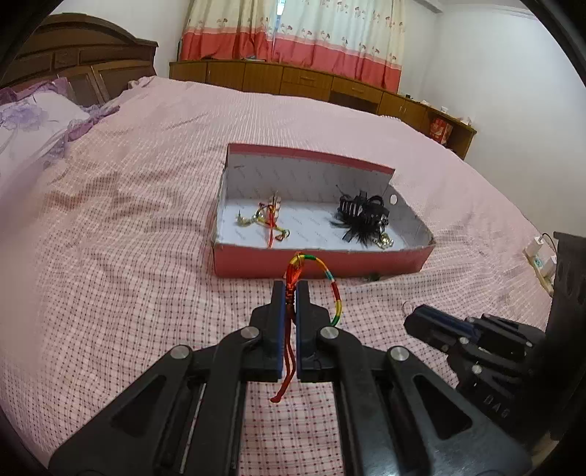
- distance camera to pixel x=256, y=320: 9.1 cm
- distance between pixel x=208, y=344 and the black hair clip located at x=361, y=216: 26.5 cm
- nearer the camera, pixel x=112, y=304 or pixel x=396, y=83: pixel x=112, y=304
- the pink checked bedspread located at x=128, y=256 depth estimate: 20.1 cm
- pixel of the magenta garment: not in the image
